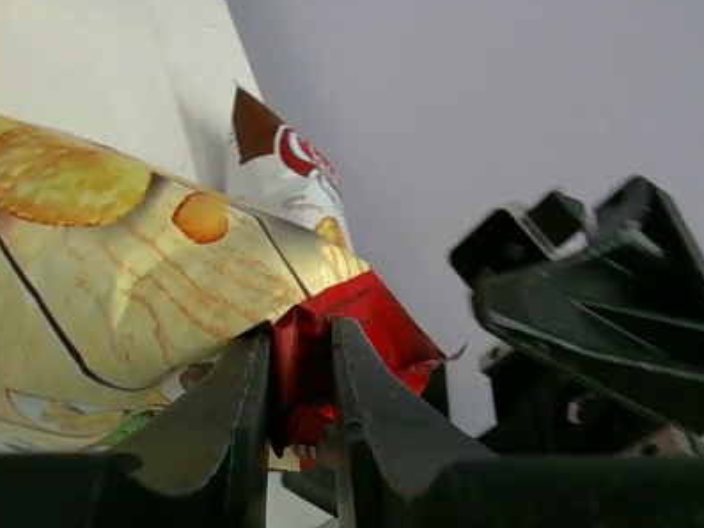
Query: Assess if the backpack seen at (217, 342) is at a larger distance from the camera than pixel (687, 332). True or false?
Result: No backpack in view, so I can't say.
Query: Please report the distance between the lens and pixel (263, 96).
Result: roughly 81.4 cm
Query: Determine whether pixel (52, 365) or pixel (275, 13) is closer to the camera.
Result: pixel (52, 365)
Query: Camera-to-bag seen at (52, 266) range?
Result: roughly 14.4 cm
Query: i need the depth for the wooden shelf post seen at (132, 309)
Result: There isn't a wooden shelf post in this view.
